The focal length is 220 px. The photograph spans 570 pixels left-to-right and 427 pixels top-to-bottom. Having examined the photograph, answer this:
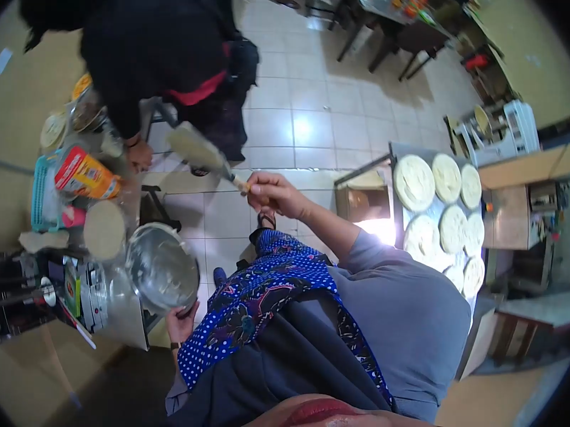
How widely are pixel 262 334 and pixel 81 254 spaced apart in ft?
2.46

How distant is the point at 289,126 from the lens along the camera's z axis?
1.49 metres

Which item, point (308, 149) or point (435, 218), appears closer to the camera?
point (435, 218)

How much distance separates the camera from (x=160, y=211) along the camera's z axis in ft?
4.10

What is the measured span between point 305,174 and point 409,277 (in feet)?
4.36

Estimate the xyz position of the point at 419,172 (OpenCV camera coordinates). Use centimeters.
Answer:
(49.9, -14.9, 68.5)

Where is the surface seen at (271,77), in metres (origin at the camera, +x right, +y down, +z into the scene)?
(-0.100, -1.129, 1.553)

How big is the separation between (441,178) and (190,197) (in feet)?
4.71

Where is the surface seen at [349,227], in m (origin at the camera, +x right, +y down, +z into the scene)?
(0.124, 0.028, 0.407)

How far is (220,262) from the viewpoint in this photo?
1350mm

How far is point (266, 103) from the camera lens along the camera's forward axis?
149.1 centimetres

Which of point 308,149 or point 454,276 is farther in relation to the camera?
point 308,149

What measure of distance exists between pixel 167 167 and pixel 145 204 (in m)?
0.30

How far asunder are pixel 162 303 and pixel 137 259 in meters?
0.16

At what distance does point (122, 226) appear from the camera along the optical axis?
1.874ft

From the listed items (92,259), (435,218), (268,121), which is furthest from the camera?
(268,121)

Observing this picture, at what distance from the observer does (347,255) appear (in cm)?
41.4

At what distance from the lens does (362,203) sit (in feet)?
4.56

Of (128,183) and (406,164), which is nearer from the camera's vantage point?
(128,183)

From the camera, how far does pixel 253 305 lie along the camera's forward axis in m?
0.24

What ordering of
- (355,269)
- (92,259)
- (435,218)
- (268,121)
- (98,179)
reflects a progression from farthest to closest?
(268,121) → (435,218) → (92,259) → (98,179) → (355,269)

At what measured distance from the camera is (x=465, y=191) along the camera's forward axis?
745 mm

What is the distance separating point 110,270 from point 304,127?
4.853 feet
